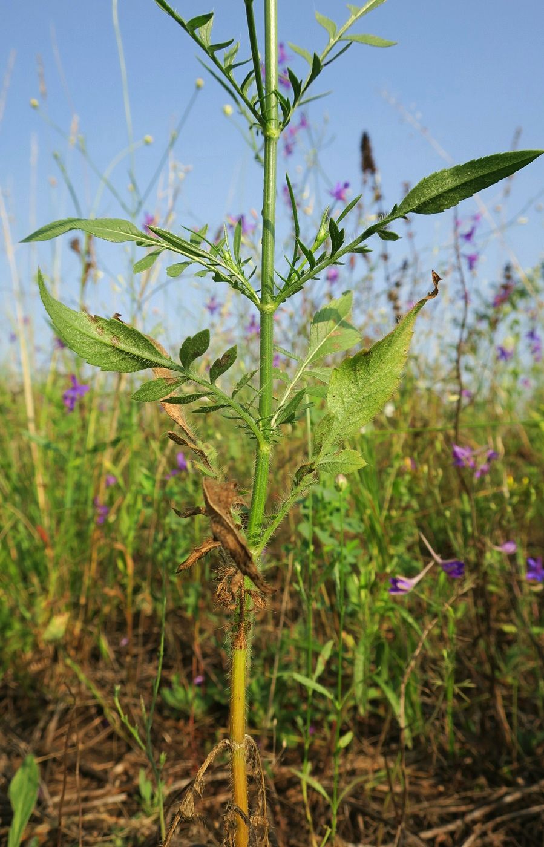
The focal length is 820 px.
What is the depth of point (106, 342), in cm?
32.7
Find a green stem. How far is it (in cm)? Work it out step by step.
Location: (340, 654)
Opposite edges: (333, 840), (343, 493)
Apparent size = √((343 − 333)² + (840 − 493)²) = 347 px
Physical size ≈ 20.8 cm
Depth = focal length × physical size ÷ apparent size = 820 × 20.8 ÷ 347 = 49.2 cm
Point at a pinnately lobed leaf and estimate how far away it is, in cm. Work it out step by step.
Location: (370, 378)
Opposite edges: (325, 440), (439, 277)
Apparent size = √((439 − 325)² + (440 − 277)²) = 199 px
Physical size ≈ 8.2 cm
Depth = focal length × physical size ÷ apparent size = 820 × 8.2 ÷ 199 = 33.8 cm
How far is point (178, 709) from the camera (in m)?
0.66
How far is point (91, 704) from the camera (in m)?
0.68
